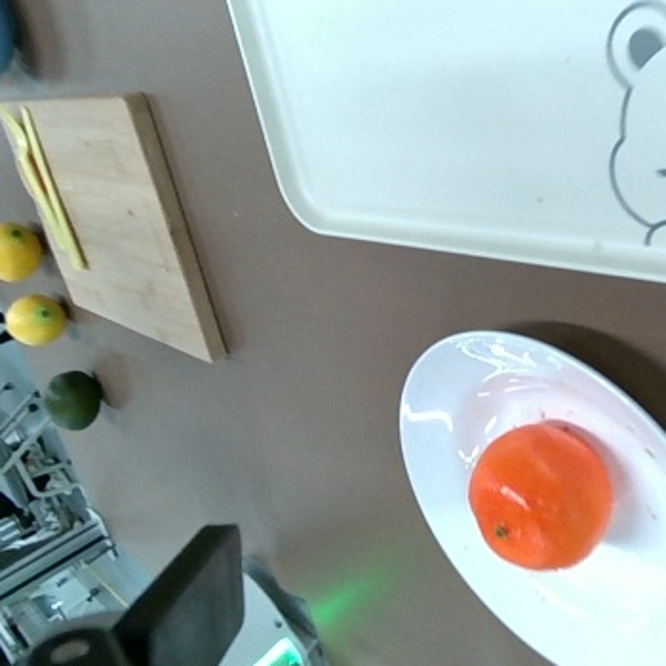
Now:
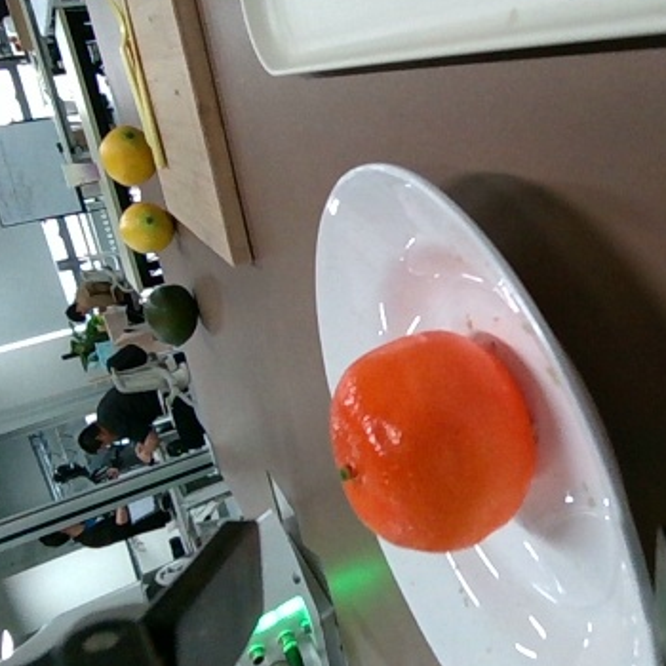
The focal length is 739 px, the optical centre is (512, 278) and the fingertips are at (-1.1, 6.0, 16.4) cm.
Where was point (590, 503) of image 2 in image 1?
[654, 518]
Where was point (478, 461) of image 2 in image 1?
[590, 509]
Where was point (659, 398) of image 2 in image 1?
out of view
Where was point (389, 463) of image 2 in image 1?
[540, 520]
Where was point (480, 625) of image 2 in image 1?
[556, 612]
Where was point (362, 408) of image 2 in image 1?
[512, 487]
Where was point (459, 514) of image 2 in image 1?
[578, 544]
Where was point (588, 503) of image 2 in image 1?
[652, 518]
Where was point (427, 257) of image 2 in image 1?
[512, 379]
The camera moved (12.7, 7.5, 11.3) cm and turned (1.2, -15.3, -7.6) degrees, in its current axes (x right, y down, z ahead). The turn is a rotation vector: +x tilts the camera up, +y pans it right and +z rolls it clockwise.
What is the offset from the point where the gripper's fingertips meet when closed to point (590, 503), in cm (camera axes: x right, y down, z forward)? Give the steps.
Match in image 1: (654, 518)
Lens distortion: small
With the camera's turn undone = (654, 518) rotated by (-1.2, 15.3, 7.6) degrees = (838, 589)
Shift in x = 838 − 590 = 248 px
Pixels from centre = 838 − 512 = 326 px
Depth = (focal length × move right − pixels from centre × move ahead) / shift = (739 × 12.7 − 326 × 11.3) / 248 = (9385.3 − 3683.8) / 248 = 5701.5 / 248 = 23.0 cm
Right of the camera = (x − centre x) × depth / focal length = (590 − 512) × 23.0 / 739 = 2.4 cm
Down from the camera = (y − centre y) × depth / focal length = (503 − 278) × 23.0 / 739 = 7.0 cm
From the fingertips = (right, down, depth) − fingertips = (2.4, 7.0, 23.0) − (-1.1, 6.0, 16.4) = (3.5, 1.0, 6.6) cm
Would closing now pinch that exact spot? no
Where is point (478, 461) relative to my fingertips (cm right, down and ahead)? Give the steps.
Match in image 1: (590, 509)
Lens distortion: small
With the camera's turn undone = (590, 509) rotated by (-1.2, 15.3, 7.6) degrees = (765, 564)
Shift in x = 765 − 478 = 287 px
Pixels from centre = 765 − 512 = 253 px
Depth = (focal length × move right − pixels from centre × move ahead) / shift = (739 × 12.7 − 253 × 11.3) / 287 = (9385.3 − 2858.9) / 287 = 6526.4 / 287 = 22.7 cm
Right of the camera = (x − centre x) × depth / focal length = (478 − 512) × 22.7 / 739 = -1.0 cm
Down from the camera = (y − centre y) × depth / focal length = (461 − 278) × 22.7 / 739 = 5.6 cm
From the fingertips = (right, down, depth) − fingertips = (-1.0, 5.6, 22.7) − (-1.1, 6.0, 16.4) = (0.1, -0.4, 6.3) cm
Would closing now pinch that exact spot? no
